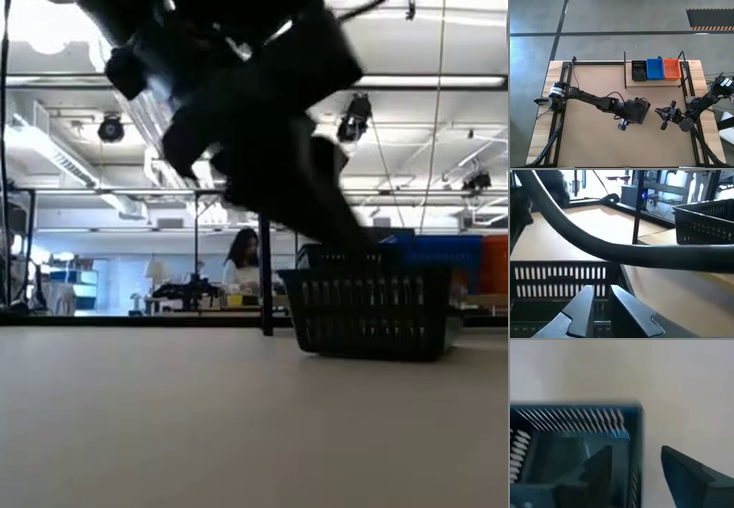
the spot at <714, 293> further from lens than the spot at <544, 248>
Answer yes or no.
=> No.
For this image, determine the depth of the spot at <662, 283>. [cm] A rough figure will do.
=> 35
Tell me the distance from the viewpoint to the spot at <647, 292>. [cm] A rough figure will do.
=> 32
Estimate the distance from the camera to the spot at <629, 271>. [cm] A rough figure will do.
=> 36
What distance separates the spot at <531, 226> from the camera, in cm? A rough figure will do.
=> 53
